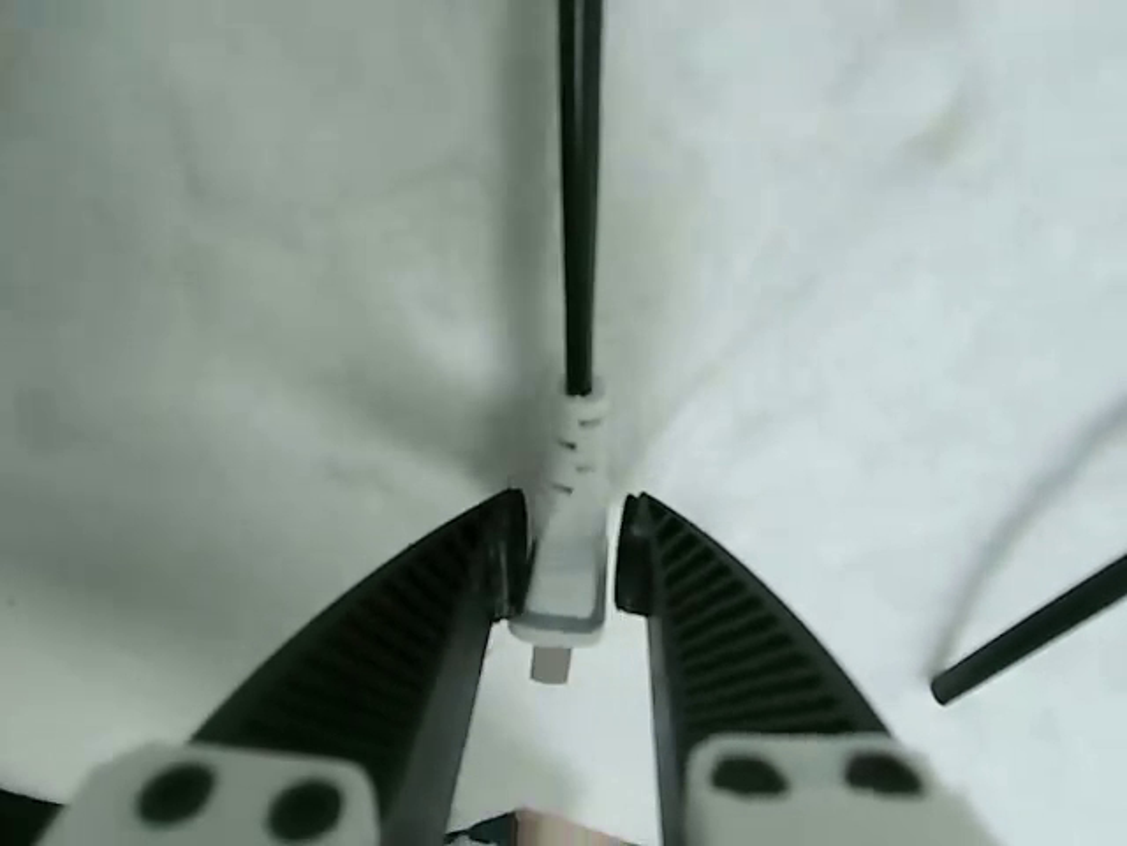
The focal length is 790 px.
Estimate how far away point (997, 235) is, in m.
0.098
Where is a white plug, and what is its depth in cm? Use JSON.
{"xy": [560, 617], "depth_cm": 12.5}
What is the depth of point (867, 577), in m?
0.133
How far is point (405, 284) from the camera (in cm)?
10.5
